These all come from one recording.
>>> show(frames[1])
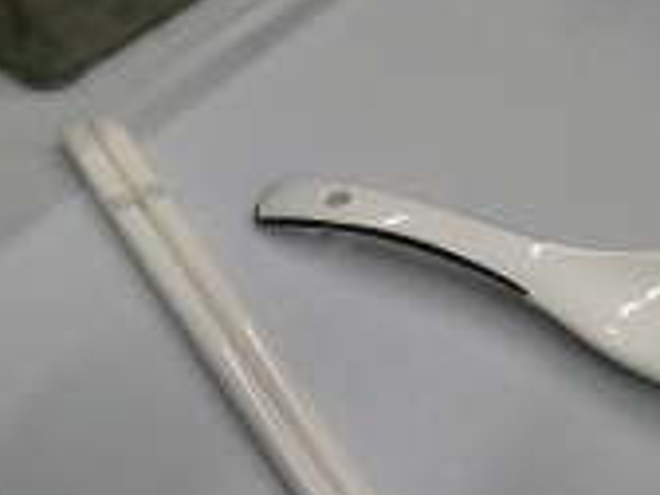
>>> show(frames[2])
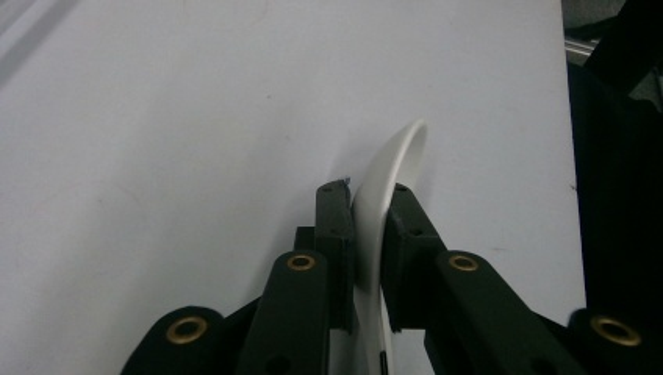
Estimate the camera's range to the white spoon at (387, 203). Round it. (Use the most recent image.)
9 centimetres from the camera.

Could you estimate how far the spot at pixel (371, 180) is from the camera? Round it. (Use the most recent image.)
It's roughly 10 centimetres from the lens.

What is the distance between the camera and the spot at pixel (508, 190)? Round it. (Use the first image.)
23 centimetres.

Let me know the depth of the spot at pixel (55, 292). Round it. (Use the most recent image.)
I'd estimate 11 centimetres.

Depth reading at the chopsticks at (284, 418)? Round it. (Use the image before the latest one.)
Estimated at 18 centimetres.

